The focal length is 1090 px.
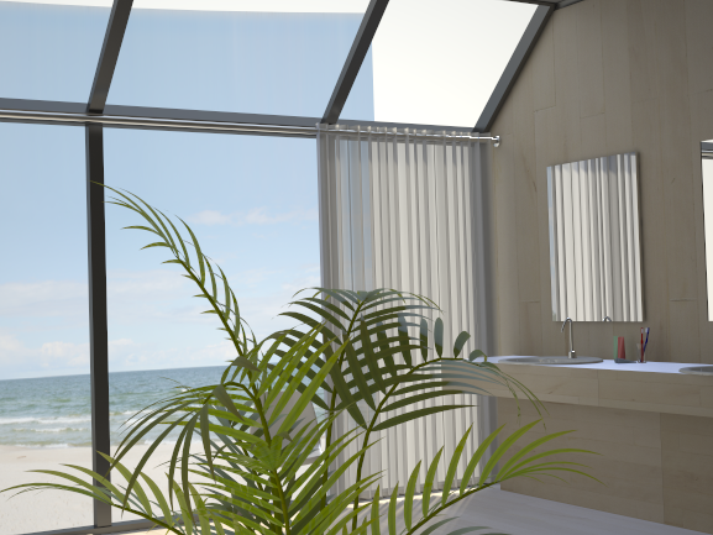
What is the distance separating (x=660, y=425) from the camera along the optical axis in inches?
216

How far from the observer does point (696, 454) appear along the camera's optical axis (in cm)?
530

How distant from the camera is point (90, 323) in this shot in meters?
5.39

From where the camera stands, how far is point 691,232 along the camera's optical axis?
5.48 m

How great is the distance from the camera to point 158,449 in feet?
52.0

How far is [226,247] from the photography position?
1627 centimetres

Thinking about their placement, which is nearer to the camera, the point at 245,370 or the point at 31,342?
the point at 245,370

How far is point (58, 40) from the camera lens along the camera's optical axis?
613 inches

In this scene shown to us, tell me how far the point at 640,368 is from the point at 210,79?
1210 cm

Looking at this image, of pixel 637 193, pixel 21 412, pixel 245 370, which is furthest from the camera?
pixel 21 412

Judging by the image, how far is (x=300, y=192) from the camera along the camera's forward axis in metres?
16.6

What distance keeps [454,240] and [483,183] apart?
42cm

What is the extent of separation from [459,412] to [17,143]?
10681 mm

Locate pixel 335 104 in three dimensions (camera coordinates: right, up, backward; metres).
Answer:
(-0.12, 0.90, -6.06)

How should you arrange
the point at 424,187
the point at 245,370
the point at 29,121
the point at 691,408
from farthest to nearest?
the point at 424,187, the point at 29,121, the point at 691,408, the point at 245,370

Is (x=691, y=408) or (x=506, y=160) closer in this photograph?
(x=691, y=408)

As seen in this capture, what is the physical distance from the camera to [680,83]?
5523 millimetres

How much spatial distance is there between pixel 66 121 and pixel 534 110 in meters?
2.69

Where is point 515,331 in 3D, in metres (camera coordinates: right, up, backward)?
(0.93, -0.38, -6.55)

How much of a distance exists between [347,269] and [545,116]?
1438 mm

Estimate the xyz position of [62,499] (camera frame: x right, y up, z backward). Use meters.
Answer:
(-4.20, -3.32, -15.34)

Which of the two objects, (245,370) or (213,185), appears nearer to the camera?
(245,370)

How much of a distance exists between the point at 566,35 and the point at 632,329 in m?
1.67
